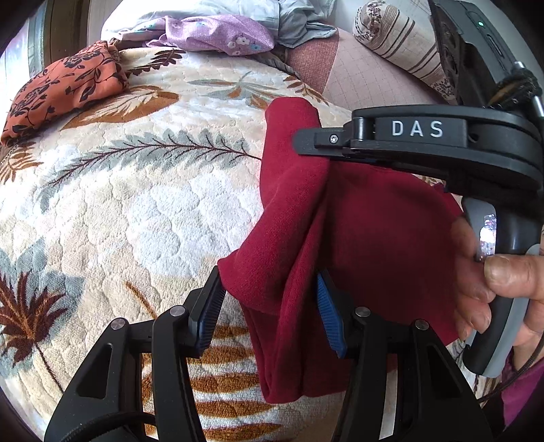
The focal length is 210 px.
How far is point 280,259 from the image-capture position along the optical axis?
4.01 inches

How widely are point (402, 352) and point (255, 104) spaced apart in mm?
331

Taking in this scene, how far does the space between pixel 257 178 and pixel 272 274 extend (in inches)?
4.57

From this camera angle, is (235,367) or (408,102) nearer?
(235,367)

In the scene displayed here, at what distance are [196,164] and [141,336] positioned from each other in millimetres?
153

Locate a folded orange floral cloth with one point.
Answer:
(65, 85)

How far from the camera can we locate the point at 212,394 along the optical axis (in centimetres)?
8.6

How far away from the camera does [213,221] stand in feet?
0.507

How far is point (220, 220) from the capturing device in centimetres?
15.7

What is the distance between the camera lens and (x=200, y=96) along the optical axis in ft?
0.815

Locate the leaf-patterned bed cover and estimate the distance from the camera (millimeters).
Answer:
(136, 204), 139 millimeters

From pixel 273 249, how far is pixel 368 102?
0.513 metres

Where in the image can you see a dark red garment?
[367,218]

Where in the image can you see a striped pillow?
(401,44)

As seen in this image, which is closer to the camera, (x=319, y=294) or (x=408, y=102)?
(x=319, y=294)

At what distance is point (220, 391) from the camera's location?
89mm

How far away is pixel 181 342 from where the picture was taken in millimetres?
65

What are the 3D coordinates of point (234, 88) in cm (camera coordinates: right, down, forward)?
(-5.8, -22.1, 29.0)

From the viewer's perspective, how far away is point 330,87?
1.338 ft

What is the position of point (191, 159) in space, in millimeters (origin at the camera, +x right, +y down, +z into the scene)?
(-73, -59, 181)

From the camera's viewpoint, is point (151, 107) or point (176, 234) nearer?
point (176, 234)

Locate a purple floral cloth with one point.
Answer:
(218, 34)
